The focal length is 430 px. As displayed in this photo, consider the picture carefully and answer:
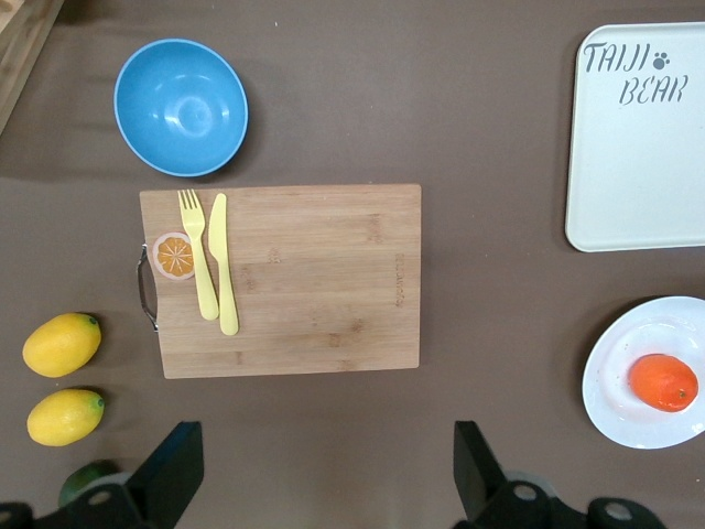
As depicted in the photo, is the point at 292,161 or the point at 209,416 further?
the point at 209,416

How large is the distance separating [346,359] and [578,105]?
424 mm

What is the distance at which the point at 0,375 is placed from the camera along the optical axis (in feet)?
1.784

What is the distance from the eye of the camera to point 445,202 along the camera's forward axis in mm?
529

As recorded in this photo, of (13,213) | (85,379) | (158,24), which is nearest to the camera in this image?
(158,24)

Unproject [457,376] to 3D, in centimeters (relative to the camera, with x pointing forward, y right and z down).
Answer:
(58.2, 13.9, 14.6)

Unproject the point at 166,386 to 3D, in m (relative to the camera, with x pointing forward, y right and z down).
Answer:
(0.561, -0.250, 0.154)

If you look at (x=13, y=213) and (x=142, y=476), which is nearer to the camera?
(x=142, y=476)

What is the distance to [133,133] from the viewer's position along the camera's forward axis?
0.450m

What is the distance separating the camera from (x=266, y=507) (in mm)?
609

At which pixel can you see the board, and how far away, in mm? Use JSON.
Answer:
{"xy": [285, 281], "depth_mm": 527}

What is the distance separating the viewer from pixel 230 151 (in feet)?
1.499

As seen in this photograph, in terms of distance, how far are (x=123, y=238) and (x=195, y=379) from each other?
0.201m

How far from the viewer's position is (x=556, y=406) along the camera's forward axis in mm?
603

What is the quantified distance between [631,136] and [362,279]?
375 millimetres

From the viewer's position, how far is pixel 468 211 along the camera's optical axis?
53.3 centimetres

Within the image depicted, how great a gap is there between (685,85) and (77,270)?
77.3cm

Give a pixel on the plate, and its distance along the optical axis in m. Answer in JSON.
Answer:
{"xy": [608, 381], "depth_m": 0.591}

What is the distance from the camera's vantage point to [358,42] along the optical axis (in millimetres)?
483
